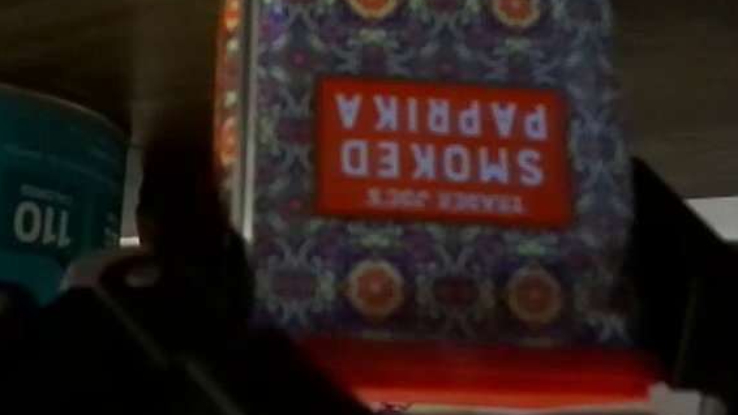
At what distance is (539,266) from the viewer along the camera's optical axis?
14.2cm

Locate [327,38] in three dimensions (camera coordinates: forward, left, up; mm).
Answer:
(141, 6, 25)

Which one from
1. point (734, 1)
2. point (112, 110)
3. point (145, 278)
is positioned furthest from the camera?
point (112, 110)

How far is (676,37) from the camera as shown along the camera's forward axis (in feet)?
0.718

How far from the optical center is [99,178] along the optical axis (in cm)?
26.0

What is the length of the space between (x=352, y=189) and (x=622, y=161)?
4.2 cm

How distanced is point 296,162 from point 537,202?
0.035 meters

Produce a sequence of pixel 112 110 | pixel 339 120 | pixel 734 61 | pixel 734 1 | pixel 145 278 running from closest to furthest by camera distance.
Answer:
pixel 145 278 → pixel 339 120 → pixel 734 1 → pixel 734 61 → pixel 112 110

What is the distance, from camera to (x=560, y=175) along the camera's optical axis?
14.5 centimetres

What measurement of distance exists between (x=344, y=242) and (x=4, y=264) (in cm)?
12.9

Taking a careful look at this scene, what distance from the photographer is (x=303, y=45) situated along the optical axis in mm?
140

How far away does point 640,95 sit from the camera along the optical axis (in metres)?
0.256

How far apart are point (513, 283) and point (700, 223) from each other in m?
0.029

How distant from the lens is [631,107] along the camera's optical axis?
265 mm

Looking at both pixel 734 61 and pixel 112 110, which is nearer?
pixel 734 61

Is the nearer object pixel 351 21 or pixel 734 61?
pixel 351 21

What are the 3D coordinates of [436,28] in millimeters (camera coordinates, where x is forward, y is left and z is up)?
(145, -10, 27)

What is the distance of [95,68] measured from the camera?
23.9cm

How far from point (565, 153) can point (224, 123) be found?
5.0 cm

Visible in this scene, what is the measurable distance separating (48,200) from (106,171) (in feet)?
0.084

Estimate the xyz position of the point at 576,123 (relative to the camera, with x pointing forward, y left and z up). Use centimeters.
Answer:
(14.7, -3.0, 1.3)

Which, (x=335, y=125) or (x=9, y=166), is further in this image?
(x=9, y=166)

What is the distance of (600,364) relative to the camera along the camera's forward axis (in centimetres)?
13.9
